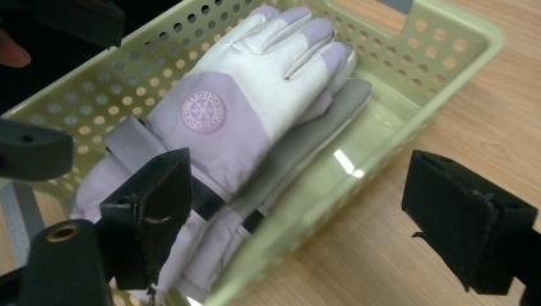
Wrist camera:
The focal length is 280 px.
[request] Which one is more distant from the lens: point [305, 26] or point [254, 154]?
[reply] Point [305, 26].
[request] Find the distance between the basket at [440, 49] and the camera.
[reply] 0.194 metres.
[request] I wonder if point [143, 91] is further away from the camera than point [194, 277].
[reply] Yes.
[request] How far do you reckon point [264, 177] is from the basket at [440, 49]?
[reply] 0.154 metres.
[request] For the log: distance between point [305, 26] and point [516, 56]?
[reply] 0.199 metres.
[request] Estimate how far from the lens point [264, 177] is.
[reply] 0.201 metres.
